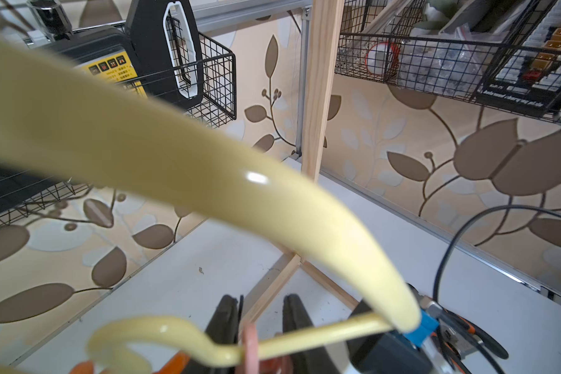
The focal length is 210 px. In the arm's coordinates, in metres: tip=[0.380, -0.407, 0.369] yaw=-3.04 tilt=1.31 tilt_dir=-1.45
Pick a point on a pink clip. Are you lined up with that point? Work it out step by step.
Pink clip: at (249, 340)
Where the gripper would land if lowered vertically: (261, 305)
Error right in the image ≈ -0.003 m
Error up in the image ≈ -0.019 m
Image right, in the arm's axes = (cos(yaw), sin(yaw)) = (cos(-3.04), sin(-3.04)) = (-0.995, -0.101)
Image up, in the arm's axes = (-sin(yaw), cos(yaw)) = (0.101, -0.995)
Move = error right · image right + error up · image up = -0.003 · (-0.995, -0.101) + (-0.019) · (0.101, -0.995) = (0.001, 0.019) m
New position = tip + move = (0.380, -0.407) + (0.001, 0.019) = (0.381, -0.388) m
Distance to move = √(0.001² + 0.019²) = 0.019 m
Lined up (within 0.02 m)? 0.019 < 0.02, so yes
